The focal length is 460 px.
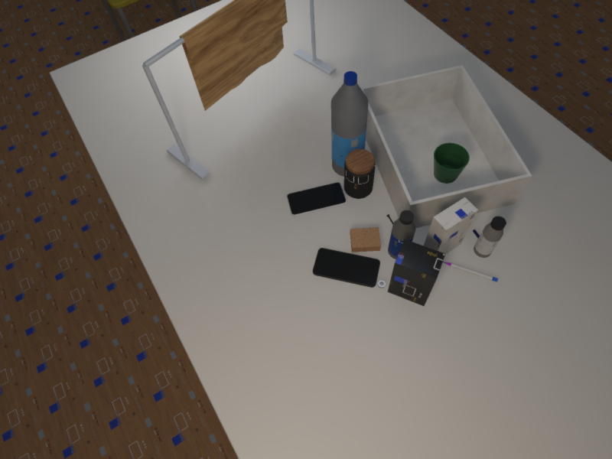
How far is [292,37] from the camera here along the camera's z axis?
1560 millimetres

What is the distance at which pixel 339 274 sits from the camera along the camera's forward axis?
1.095m

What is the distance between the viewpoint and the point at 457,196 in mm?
1070

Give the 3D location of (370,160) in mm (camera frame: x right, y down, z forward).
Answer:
(159, -170, 1121)

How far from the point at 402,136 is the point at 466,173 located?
0.682ft

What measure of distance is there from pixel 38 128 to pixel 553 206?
2.529m

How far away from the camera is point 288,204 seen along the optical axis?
47.46 inches

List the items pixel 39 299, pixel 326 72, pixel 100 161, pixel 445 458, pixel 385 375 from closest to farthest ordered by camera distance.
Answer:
pixel 445 458 < pixel 385 375 < pixel 100 161 < pixel 326 72 < pixel 39 299

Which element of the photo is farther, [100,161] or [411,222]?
[100,161]

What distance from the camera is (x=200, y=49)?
3.567ft

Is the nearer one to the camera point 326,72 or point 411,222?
point 411,222

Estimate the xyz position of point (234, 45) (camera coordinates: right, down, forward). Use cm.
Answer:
(-18.2, -46.8, 115.8)

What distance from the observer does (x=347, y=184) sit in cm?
117.4

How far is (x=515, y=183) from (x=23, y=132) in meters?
2.508

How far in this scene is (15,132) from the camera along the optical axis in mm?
2486

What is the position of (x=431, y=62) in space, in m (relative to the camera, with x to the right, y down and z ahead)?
(0.403, -0.535, 1.457)

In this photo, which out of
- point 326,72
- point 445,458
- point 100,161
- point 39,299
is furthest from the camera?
point 39,299

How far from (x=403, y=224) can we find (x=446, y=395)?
37.0 cm

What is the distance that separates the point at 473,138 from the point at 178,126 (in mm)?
866

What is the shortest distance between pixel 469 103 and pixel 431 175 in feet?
0.781

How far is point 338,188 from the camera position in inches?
48.07

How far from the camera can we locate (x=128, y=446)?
5.426 feet

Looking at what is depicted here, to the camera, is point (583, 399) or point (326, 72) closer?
point (583, 399)
